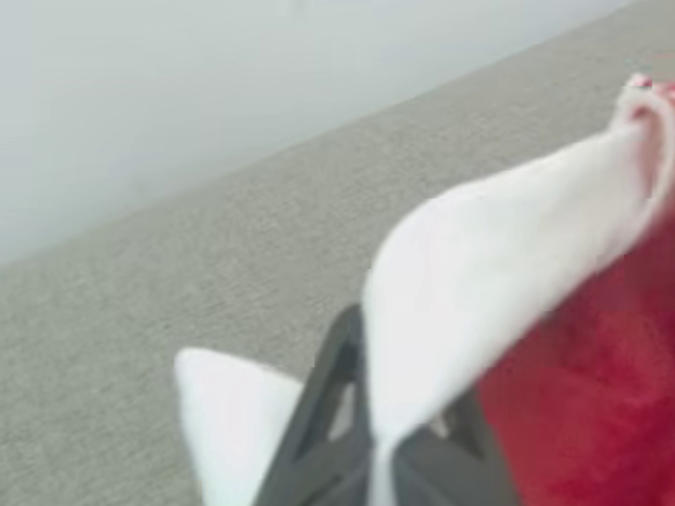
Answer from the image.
(1) Distance of point (424, 137) from the lens (centimetres)? A rough figure will do. Return JSON.
Solution: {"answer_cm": 36}
(2) From where the camera sits, does point (146, 492) lie nearer than point (58, 57)? Return JSON.
Solution: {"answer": true}
(3) Less than 92cm between the lens and point (155, 83)? Return JSON.
Solution: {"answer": true}
(4) So how far is point (178, 62) from point (424, 137) (centimetres)? A rough figure will do. Return JSON.
Solution: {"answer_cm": 17}
(5) What distance separates point (658, 43) from the camera (centimetres)? A rough figure will do. Return JSON.
Solution: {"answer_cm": 42}
(6) camera to point (178, 62) distance pls
Report lengths in centimetres. A rough figure will do. Return JSON.
Solution: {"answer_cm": 47}
(7) How far would I have to move to get from point (58, 57) to point (146, 492) in a straight line (centimetres)? A rough figure will do. Return JSON.
Solution: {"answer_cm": 29}
